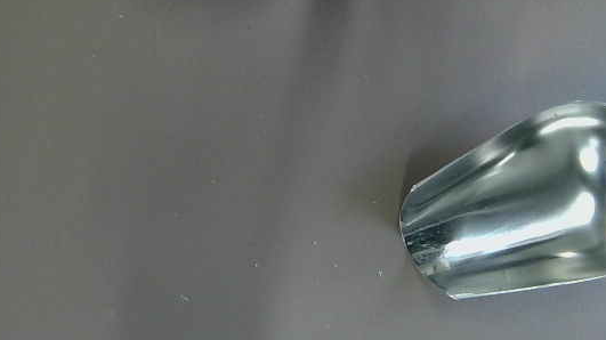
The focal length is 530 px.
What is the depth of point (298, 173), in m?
0.323
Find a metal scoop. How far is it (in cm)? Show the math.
Location: (540, 199)
Edges: (537, 114), (562, 283)
Size in the image = sqrt((562 - 537)**2 + (283 - 114)**2) = 171 px
Real size ~ 9.6 cm
Distance from the camera = focal length * real size / size in the image = 530 * 9.6 / 171 = 29.8 cm
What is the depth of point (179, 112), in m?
0.322
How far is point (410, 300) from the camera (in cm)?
32.2
